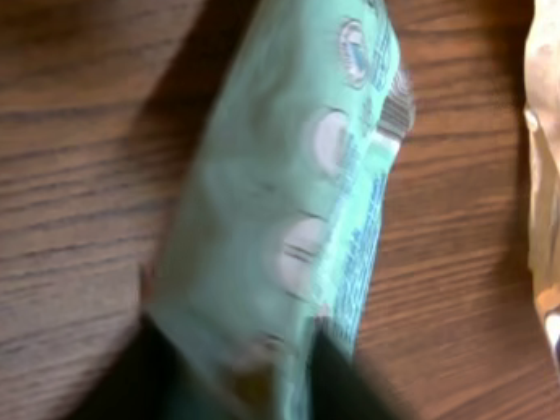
Question: What two moves in the plane normal to the approach direction would put the TCP in line with the soft mint-green plastic wipes pack @ x=270, y=253? A rough figure will do.
Answer: 6 mm to the right; 25 mm up.

